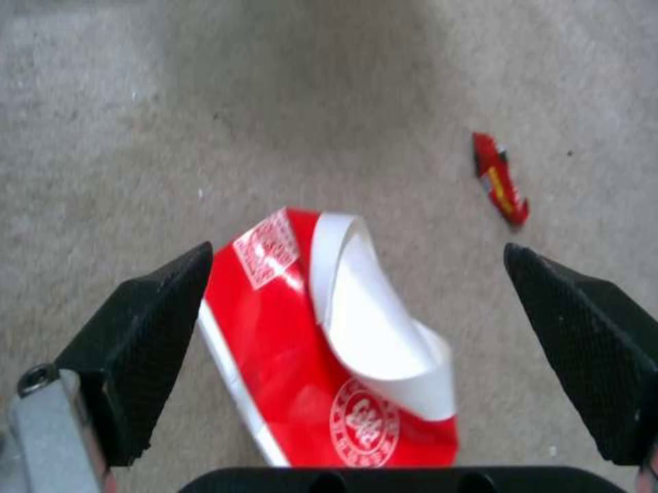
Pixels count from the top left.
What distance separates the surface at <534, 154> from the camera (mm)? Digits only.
298

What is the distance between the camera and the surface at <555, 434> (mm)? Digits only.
210

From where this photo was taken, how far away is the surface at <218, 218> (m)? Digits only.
0.212

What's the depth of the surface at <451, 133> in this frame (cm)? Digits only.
28.1

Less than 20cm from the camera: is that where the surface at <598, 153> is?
nope

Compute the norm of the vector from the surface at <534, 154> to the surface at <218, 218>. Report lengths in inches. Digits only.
10.8

